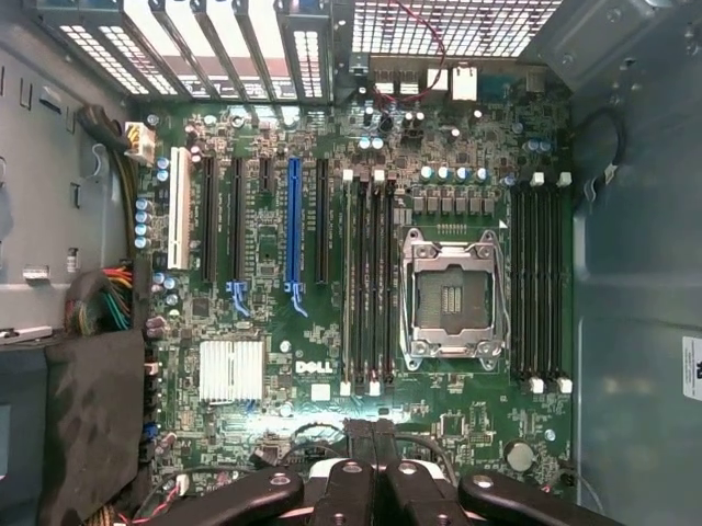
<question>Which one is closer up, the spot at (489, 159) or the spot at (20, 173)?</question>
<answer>the spot at (20, 173)</answer>
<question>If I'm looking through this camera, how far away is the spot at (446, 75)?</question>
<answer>about 29.7 cm</answer>
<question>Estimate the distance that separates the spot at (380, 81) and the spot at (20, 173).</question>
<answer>about 22.6 cm</answer>
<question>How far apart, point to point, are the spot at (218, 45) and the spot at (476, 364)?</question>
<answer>about 27.2 cm</answer>
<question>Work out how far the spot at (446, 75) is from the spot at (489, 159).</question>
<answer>about 7.0 cm</answer>
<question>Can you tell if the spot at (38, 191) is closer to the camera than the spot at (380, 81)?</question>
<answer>yes</answer>
